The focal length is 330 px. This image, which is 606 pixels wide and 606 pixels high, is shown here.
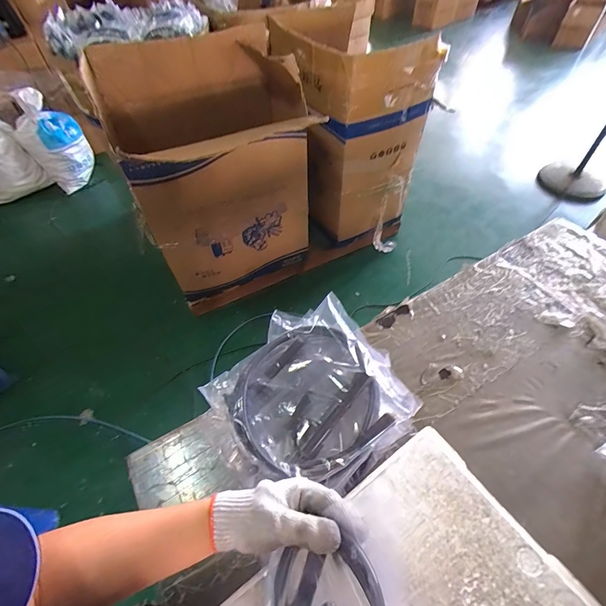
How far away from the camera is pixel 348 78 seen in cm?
110.5

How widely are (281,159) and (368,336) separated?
0.786 meters

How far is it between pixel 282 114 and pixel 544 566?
4.737ft

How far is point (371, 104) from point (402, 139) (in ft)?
0.842

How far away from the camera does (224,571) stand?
485 millimetres

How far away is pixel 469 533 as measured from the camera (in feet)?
1.503

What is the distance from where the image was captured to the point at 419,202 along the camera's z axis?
2.119 meters

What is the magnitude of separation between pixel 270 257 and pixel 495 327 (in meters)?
1.074

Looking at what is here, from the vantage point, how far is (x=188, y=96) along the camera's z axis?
1.332 m

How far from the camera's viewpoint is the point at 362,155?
1.356 metres

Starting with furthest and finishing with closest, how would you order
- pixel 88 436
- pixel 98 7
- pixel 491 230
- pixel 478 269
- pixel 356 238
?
1. pixel 491 230
2. pixel 356 238
3. pixel 88 436
4. pixel 98 7
5. pixel 478 269

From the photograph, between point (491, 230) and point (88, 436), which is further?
point (491, 230)

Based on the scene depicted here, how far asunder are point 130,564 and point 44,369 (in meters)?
1.635

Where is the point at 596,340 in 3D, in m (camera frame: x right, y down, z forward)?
(0.617, 0.078, 0.703)

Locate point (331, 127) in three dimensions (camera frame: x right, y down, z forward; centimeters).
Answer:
(10.1, -61.3, 116.6)

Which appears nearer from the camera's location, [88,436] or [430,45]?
[430,45]

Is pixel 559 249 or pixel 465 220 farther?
pixel 465 220

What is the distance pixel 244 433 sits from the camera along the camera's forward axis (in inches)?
19.44

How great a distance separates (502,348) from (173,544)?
2.196 feet

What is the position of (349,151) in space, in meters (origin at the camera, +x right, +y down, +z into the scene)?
(0.180, -0.593, 1.307)

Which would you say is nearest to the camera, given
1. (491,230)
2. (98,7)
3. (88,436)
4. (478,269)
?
(478,269)

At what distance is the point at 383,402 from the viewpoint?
0.593 metres

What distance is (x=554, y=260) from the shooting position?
32.95 inches
